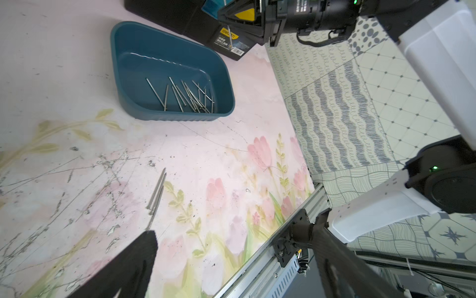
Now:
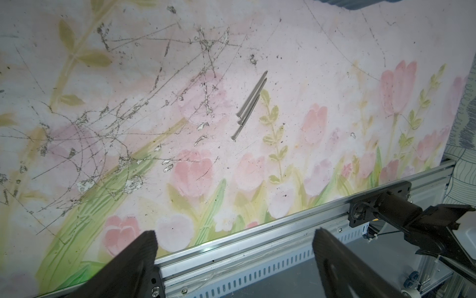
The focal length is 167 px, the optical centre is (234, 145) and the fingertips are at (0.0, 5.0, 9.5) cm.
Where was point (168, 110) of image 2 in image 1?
[72, 228]
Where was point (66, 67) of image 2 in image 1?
out of view
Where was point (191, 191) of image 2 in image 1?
out of view
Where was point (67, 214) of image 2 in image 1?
out of view
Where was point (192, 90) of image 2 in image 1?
[98, 201]
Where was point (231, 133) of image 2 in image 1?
[144, 226]
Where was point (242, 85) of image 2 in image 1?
[146, 184]
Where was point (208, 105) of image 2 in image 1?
[116, 209]
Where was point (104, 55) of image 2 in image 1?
out of view
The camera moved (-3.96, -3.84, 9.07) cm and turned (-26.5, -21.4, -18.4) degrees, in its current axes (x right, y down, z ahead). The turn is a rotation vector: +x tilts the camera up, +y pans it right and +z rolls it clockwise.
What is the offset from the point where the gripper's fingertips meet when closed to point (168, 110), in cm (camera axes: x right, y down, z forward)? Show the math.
Same point in image 1: (72, 228)
Lens distortion: small
Corrected for the turn = (72, 228) rotated by (26.5, 21.4, 18.4) degrees = (166, 105)
Parallax in y = 105 − 110 = -5 px, too small to triangulate
Depth ≈ 21.5 cm
Right of the camera ≈ -8.6 cm
Down from the camera ≈ -4.2 cm
From the fingertips = (right, down, depth) − fingertips = (-8.6, -4.2, 21.5) − (0.0, 5.0, 9.5) = (-8.6, -9.2, 12.0) cm
If I closed now, would that point be between the fingertips? no
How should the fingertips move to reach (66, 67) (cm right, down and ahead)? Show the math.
Same point in image 1: out of view, so can't triangulate
Depth ≈ 17.4 cm
Right of the camera ≈ -17.6 cm
Down from the camera ≈ -7.5 cm
From the fingertips = (right, down, depth) − fingertips = (-17.6, -7.5, 17.4) − (0.0, 5.0, 9.5) = (-17.6, -12.5, 7.9) cm
If I closed now, would that point be between the fingertips? no
